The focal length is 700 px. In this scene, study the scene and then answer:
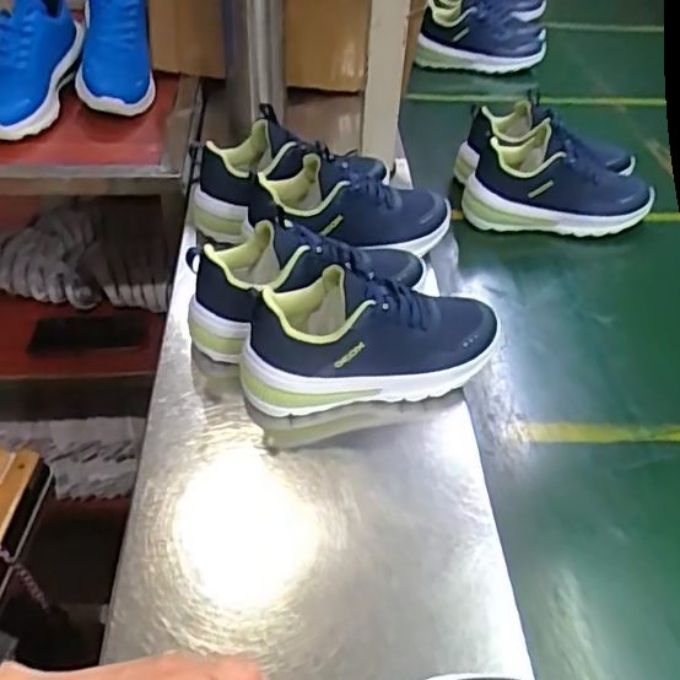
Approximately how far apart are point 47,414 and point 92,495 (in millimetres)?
163

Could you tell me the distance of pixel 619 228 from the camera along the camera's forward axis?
0.845m

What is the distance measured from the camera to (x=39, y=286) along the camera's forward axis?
3.547 ft

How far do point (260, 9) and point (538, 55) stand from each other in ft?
1.811

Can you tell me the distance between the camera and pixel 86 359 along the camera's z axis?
101.6cm

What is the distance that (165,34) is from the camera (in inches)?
44.14

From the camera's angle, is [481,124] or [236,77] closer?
[481,124]

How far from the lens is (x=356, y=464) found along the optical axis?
21.37 inches

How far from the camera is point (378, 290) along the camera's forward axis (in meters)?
0.559

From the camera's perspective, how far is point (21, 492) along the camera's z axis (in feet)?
2.593

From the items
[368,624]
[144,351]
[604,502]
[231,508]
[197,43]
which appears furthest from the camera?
[197,43]

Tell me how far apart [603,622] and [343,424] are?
9.68 inches

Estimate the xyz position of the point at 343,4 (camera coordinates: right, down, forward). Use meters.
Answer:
(0.004, -0.490, 1.024)

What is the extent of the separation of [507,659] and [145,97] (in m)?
0.833

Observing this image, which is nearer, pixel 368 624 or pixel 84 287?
pixel 368 624

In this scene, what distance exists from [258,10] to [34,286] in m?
0.531

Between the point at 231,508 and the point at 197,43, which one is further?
the point at 197,43

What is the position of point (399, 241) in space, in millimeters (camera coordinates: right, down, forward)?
(61, -101, 719)

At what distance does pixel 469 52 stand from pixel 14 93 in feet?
2.395

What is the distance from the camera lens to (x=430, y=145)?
1097mm

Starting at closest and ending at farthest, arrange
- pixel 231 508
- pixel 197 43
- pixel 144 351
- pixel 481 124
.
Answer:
pixel 231 508
pixel 481 124
pixel 144 351
pixel 197 43

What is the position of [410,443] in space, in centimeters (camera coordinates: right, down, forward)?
(5.7, 8.4, 56.9)

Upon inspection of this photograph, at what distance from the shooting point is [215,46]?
1131 millimetres
